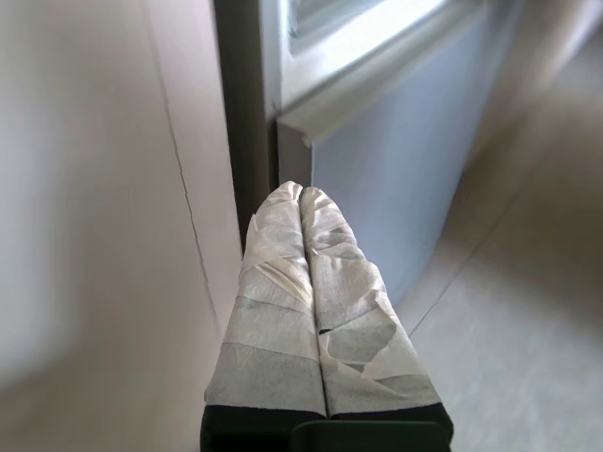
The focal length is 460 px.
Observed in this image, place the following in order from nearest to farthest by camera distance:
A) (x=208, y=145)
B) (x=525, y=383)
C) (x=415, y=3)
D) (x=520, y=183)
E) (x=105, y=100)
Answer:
(x=105, y=100) < (x=208, y=145) < (x=415, y=3) < (x=525, y=383) < (x=520, y=183)

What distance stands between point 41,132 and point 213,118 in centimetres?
16.3

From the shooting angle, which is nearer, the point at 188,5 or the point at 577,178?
the point at 188,5

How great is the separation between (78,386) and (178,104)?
0.917 feet

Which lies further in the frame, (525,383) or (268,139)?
(525,383)

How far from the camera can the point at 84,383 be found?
1.357ft

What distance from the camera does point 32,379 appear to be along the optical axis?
355 mm

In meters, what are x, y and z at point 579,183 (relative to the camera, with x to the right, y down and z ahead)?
(0.859, -0.131, 1.484)

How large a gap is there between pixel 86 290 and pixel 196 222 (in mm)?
125

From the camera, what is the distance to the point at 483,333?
114.6 cm

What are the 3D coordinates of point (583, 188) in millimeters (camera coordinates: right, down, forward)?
(863, -115, 1471)

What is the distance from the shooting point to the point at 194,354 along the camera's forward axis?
22.60 inches

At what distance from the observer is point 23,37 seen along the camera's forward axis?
236 millimetres

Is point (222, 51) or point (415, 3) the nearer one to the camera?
point (222, 51)

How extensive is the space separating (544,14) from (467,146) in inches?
22.77

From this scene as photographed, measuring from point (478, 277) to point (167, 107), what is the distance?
3.595ft

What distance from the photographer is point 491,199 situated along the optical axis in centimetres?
143.9

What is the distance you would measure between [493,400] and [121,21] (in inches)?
42.02

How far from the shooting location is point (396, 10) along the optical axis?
21.58 inches

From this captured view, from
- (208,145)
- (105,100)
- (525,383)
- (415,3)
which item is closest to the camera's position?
(105,100)

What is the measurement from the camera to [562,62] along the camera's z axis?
1.83 meters

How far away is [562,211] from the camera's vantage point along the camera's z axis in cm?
141.0

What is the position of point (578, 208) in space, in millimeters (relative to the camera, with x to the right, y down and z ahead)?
(817, -53, 1420)
